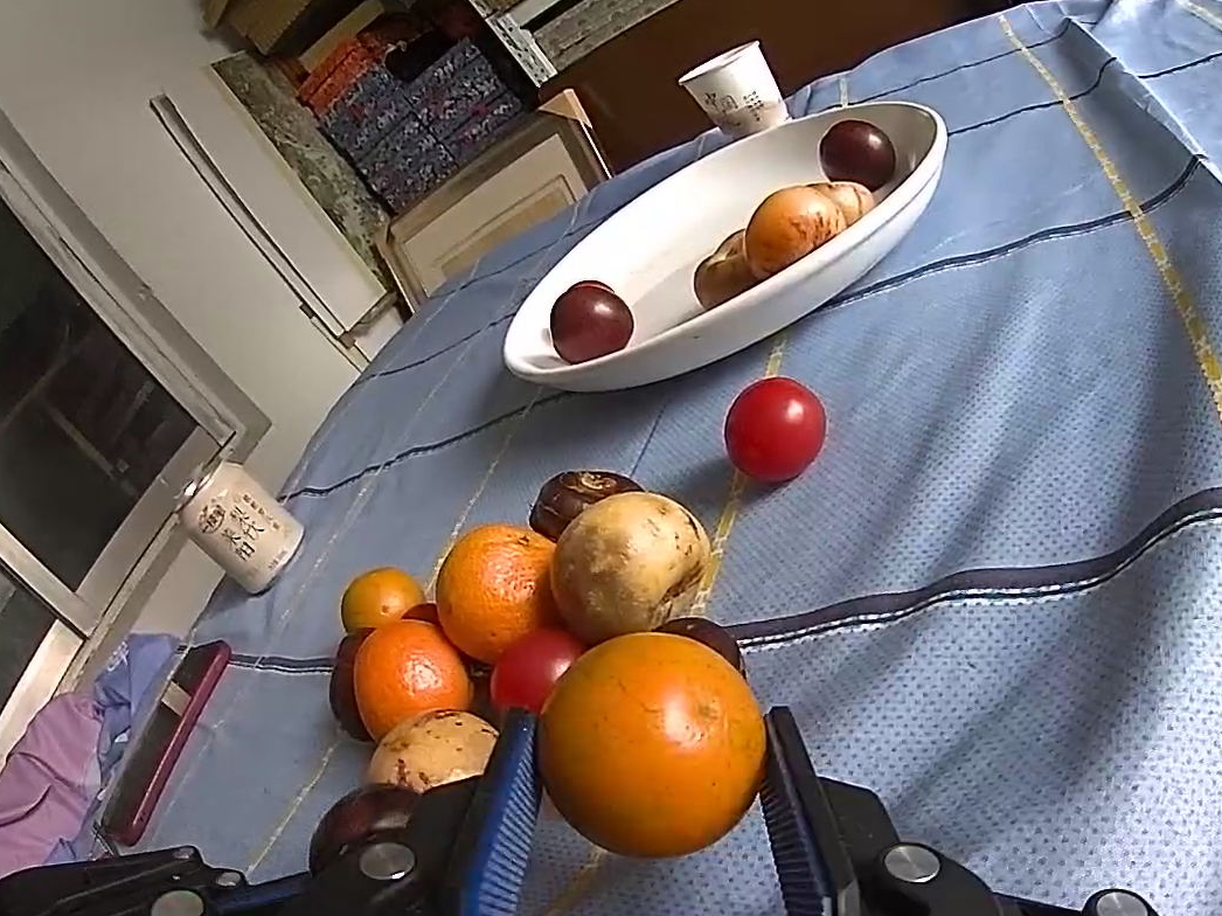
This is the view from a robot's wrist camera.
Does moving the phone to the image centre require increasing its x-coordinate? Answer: yes
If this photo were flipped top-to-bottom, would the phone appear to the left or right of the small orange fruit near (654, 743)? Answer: left
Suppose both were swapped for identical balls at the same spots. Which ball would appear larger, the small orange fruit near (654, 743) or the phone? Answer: the small orange fruit
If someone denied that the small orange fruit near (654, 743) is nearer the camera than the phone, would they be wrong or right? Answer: wrong
